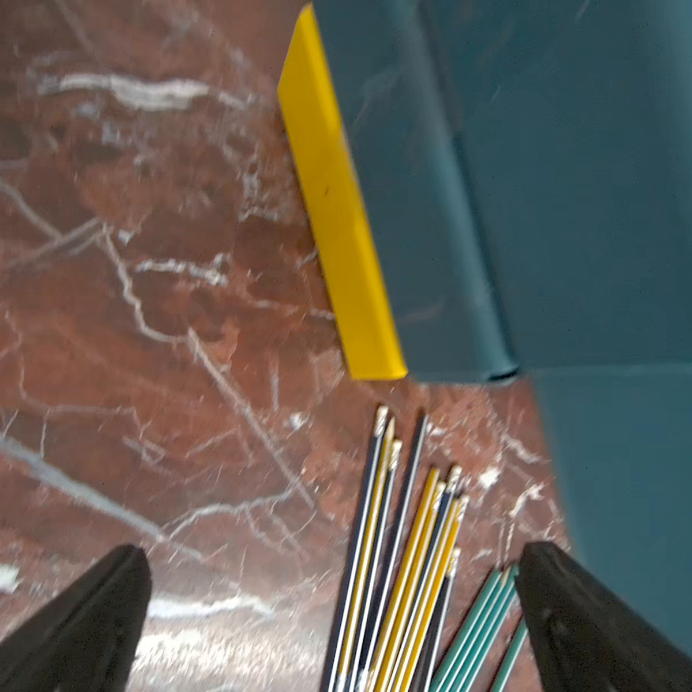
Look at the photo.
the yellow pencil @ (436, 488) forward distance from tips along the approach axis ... 15.9 centimeters.
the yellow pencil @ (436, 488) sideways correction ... Right: 8.1 centimeters.
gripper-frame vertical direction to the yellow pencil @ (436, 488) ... Down.
